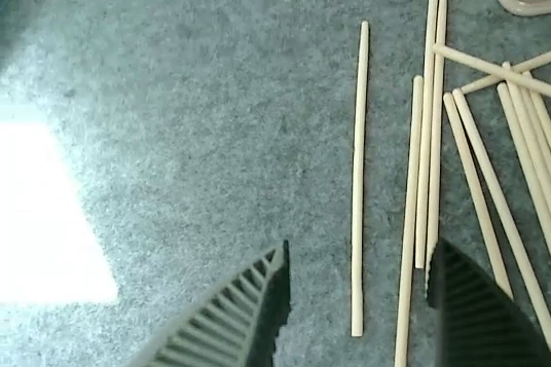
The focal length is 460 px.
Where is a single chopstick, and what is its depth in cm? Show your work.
Pixel: (358, 158)
Edges: (356, 336), (362, 22)
Span in the image = √((362 - 356)² + (336 - 22)²) = 314 px
Actual span ≈ 19.2 cm
Distance from the camera = focal length · actual span / span in the image = 460 · 19.2 / 314 = 28.1 cm
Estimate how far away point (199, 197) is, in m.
0.288
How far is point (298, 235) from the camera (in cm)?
26.7
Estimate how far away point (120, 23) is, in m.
0.344
